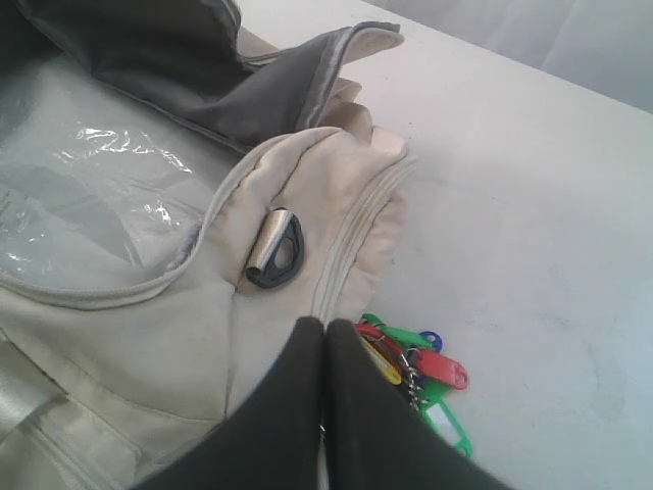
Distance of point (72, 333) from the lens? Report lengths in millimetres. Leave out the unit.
207

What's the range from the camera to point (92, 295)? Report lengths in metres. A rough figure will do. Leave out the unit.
0.21

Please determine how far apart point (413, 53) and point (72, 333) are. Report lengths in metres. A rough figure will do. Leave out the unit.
0.53

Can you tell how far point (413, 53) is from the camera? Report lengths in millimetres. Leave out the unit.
625

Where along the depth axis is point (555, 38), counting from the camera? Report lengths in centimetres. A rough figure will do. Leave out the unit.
68

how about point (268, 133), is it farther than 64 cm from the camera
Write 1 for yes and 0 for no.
0

